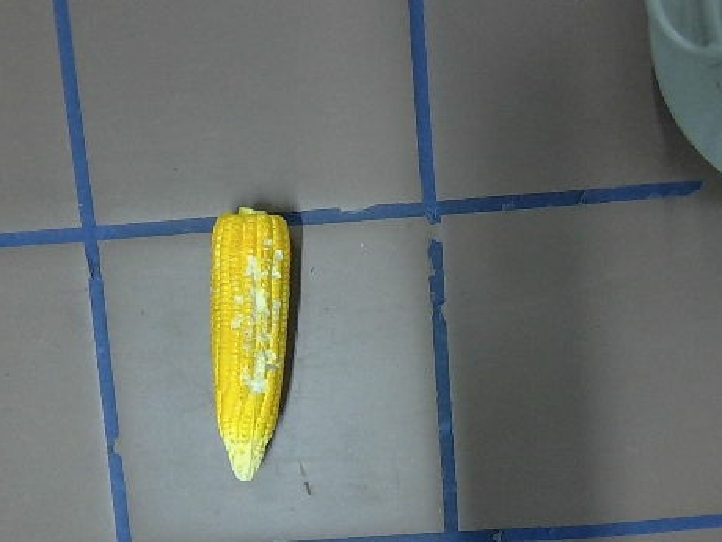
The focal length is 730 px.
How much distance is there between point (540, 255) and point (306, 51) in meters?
0.210

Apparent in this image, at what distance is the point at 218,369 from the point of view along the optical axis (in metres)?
0.483

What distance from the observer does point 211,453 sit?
52.1 centimetres

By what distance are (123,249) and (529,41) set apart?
310 mm

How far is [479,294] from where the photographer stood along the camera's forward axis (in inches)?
19.84

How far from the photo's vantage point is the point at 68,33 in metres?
0.502

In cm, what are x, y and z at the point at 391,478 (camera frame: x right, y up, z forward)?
(2.2, -14.9, 51.6)

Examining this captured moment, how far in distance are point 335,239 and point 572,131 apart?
0.176 m

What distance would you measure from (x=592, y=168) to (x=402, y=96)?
0.138 m

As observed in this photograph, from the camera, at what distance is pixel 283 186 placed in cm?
50.4

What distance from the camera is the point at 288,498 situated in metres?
0.521

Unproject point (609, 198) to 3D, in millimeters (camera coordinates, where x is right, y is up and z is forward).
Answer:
(169, 49, 495)

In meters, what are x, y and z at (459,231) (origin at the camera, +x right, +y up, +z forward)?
(0.068, 0.027, 0.501)

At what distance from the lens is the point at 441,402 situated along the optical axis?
51.1cm

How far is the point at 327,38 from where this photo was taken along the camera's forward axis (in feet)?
1.625

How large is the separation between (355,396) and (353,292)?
0.074 metres

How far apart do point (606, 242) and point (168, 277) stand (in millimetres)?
304

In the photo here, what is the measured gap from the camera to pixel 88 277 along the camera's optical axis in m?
0.514
